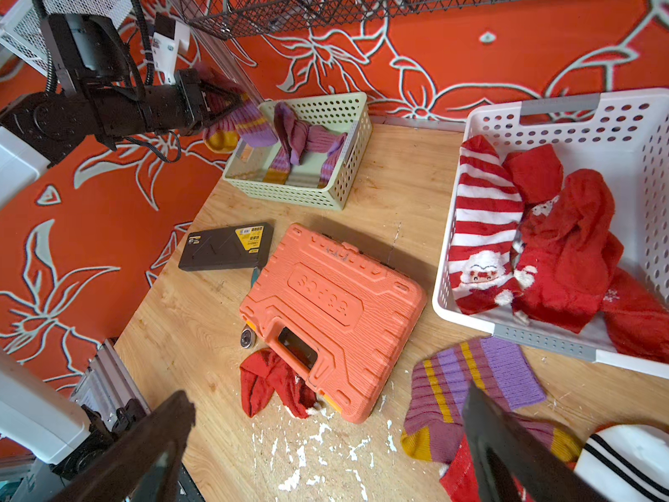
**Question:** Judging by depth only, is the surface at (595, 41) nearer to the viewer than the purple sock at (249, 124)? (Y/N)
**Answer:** Y

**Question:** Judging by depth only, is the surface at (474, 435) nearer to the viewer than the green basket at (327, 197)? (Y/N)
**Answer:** Y

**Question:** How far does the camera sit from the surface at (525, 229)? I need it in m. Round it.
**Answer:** approx. 0.34 m

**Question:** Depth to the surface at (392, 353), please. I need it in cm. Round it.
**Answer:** approx. 37 cm

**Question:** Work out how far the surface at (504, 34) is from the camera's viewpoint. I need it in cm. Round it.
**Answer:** approx. 38 cm

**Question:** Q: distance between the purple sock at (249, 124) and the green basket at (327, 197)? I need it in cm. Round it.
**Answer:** approx. 19 cm

